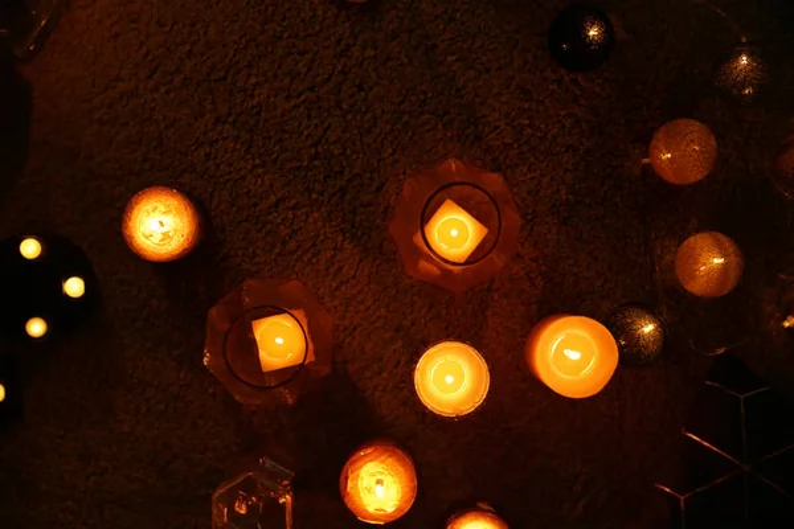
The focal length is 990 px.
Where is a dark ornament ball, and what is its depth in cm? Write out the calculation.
Position in the image: (743, 74)
Opposite edges: (739, 103), (748, 42)
Span in pixels = sqrt((748 - 739)**2 + (103 - 42)**2) = 62 px
True span ~ 5.9 cm
Distance = focal length * true span / span in pixels = 990 * 5.9 / 62 = 94.2 cm
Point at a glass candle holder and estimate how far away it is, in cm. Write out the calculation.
Position in the image: (455, 225)
Opposite edges: (402, 261), (508, 189)
Span in pixels = sqrt((508 - 402)**2 + (261 - 189)**2) = 128 px
True span ~ 12.3 cm
Distance = focal length * true span / span in pixels = 990 * 12.3 / 128 = 95.1 cm
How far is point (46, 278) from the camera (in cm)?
98.5
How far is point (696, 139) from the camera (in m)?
0.943
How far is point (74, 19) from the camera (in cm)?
101.5
